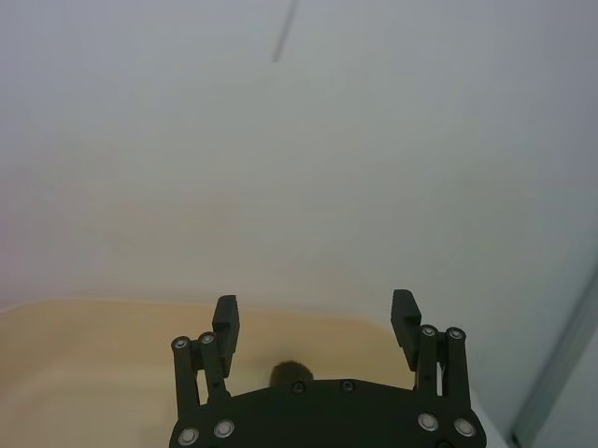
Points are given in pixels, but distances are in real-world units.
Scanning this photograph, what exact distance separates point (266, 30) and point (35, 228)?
0.924ft

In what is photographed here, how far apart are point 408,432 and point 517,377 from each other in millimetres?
522

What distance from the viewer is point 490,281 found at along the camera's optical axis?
450 millimetres

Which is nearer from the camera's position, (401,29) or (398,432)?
(398,432)

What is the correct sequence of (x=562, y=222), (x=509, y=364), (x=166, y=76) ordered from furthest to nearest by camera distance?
1. (x=509, y=364)
2. (x=562, y=222)
3. (x=166, y=76)

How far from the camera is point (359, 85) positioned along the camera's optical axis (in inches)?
13.34

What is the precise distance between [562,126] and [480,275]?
0.187m

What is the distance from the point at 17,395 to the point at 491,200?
488 mm

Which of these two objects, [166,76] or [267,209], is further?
[267,209]

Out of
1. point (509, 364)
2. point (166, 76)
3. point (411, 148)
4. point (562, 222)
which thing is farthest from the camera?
point (509, 364)

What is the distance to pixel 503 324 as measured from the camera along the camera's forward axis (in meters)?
0.479

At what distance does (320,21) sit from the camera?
31.4 cm

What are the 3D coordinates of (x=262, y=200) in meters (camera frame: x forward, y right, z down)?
(0.368, -0.038, -0.024)

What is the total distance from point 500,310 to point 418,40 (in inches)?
13.60

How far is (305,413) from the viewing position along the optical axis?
105 millimetres

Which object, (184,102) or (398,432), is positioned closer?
(398,432)

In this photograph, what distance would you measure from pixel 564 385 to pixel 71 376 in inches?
22.92

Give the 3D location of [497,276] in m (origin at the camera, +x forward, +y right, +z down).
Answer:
(0.449, 0.243, 0.065)

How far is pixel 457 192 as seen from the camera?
397 millimetres

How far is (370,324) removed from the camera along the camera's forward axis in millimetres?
354

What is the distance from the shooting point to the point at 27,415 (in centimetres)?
28.8

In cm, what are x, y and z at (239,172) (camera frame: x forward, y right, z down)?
(35.4, -5.8, -5.0)

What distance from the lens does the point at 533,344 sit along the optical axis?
50.0 centimetres
